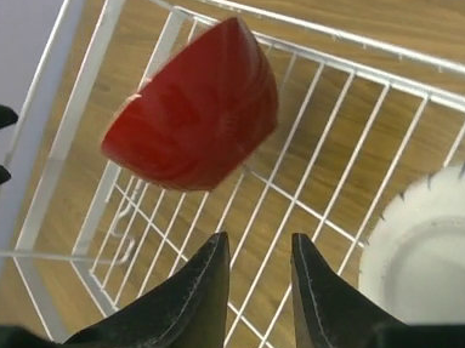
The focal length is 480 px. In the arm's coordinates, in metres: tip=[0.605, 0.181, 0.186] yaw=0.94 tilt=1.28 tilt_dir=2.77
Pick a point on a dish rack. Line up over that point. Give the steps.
Dish rack: pixel (366, 127)
Where the gripper would land: (363, 264)
Offset right in the image: about -0.047 m
Offset up in the image: about 0.105 m
Image right, in the arm's axes = (cos(yaw), sin(yaw)) = (cos(0.94), sin(0.94)) = (0.590, 0.808)
Image up, in the arm's axes = (-sin(yaw), cos(yaw)) = (-0.808, 0.590)
Move = offset right * image right + offset up * image up = -0.047 * (0.590, 0.808) + 0.105 * (-0.808, 0.590) = (-0.113, 0.024) m
New position = tip + move = (0.605, 0.181) + (-0.113, 0.024) = (0.492, 0.205) m
Distance to move = sqrt((-0.113)^2 + 0.024^2) = 0.116 m
Lined up already (within 0.02 m)? 0.116 >= 0.02, so no
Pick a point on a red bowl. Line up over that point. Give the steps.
Red bowl: pixel (207, 112)
Where the gripper would land: (363, 264)
Offset right in the image: about -0.069 m
Offset up in the image: about 0.081 m
Image right, in the arm's axes = (cos(yaw), sin(yaw)) = (cos(0.94), sin(0.94)) = (0.590, 0.808)
Image up, in the arm's axes = (-sin(yaw), cos(yaw)) = (-0.808, 0.590)
Move = offset right * image right + offset up * image up = -0.069 * (0.590, 0.808) + 0.081 * (-0.808, 0.590) = (-0.106, -0.008) m
New position = tip + move = (0.605, 0.181) + (-0.106, -0.008) = (0.499, 0.173) m
Distance to move = sqrt((-0.106)^2 + (-0.008)^2) = 0.106 m
Lined up already (within 0.02 m)? 0.106 >= 0.02, so no
